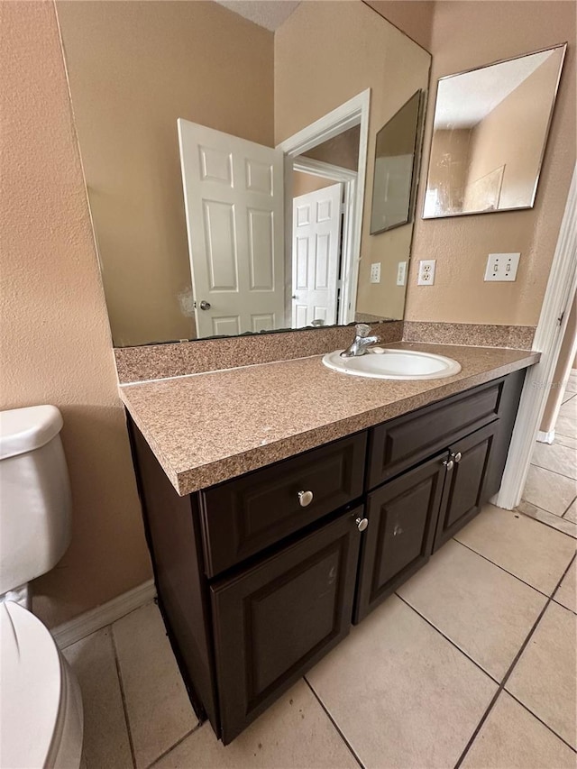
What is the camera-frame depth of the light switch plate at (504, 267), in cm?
134.6
